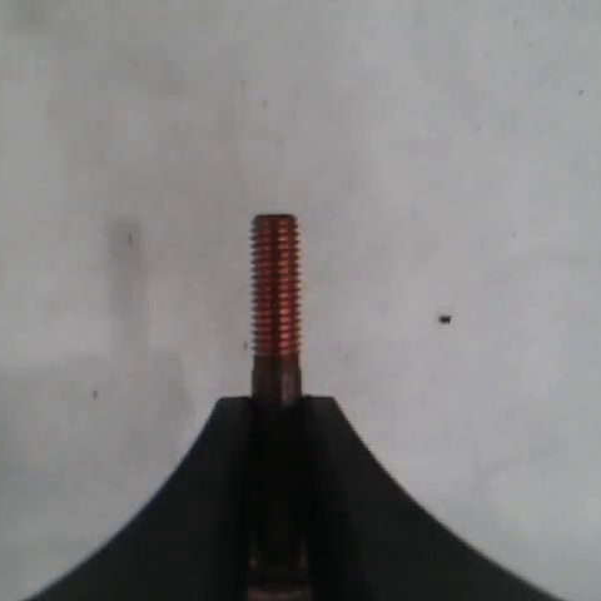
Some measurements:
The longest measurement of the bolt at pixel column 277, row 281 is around 3.4 centimetres.
